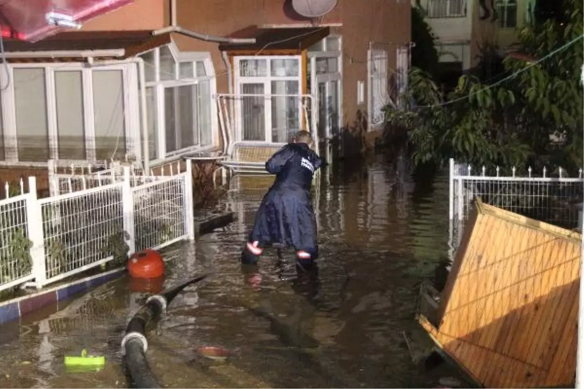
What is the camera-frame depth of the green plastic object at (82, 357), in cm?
729.7
